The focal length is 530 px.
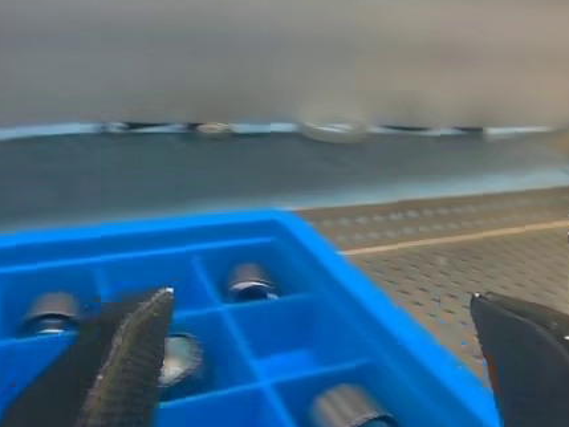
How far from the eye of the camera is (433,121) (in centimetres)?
76.3

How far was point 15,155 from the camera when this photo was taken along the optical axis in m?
0.543

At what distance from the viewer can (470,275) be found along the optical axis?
14.98 inches

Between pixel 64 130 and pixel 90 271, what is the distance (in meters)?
0.400

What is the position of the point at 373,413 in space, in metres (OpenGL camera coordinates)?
(0.034, -0.076, -0.195)

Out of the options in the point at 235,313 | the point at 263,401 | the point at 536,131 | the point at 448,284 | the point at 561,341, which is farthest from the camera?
the point at 536,131

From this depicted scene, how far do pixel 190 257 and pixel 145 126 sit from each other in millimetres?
401

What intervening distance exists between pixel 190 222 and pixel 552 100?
2.370 feet

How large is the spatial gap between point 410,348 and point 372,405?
0.027m

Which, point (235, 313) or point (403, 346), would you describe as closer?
point (403, 346)

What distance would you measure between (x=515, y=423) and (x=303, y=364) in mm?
178

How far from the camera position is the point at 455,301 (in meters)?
0.343

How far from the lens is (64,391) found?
66 millimetres

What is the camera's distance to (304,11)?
64.3cm

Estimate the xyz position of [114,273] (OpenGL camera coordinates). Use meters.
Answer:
(-0.091, -0.033, -0.279)

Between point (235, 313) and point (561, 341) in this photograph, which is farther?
point (235, 313)

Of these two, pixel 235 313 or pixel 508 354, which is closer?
pixel 508 354

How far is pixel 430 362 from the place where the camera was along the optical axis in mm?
191

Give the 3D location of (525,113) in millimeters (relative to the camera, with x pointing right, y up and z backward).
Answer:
(368, 152, -813)

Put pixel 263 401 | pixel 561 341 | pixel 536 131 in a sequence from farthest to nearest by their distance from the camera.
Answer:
pixel 536 131
pixel 263 401
pixel 561 341

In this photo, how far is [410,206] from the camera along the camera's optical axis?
416 mm

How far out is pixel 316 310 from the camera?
0.260m
